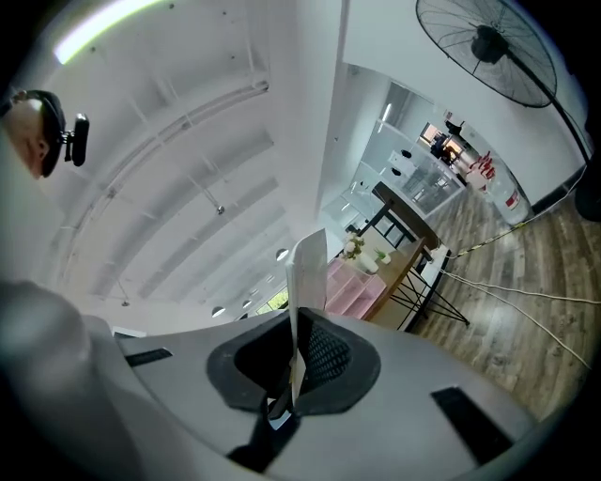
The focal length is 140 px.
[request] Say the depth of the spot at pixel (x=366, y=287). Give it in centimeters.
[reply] Relative to the camera, the spot at pixel (x=366, y=287) sits at a depth of 63 cm.
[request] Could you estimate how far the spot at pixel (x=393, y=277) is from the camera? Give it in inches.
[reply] From the lens, the spot at pixel (x=393, y=277) is about 25 in away.
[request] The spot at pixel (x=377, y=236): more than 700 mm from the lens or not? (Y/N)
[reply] Y
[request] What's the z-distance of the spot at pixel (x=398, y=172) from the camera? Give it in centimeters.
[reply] From the viewpoint of this photo, the spot at pixel (x=398, y=172) is 291 cm away.
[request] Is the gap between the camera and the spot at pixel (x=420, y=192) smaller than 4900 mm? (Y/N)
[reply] Y
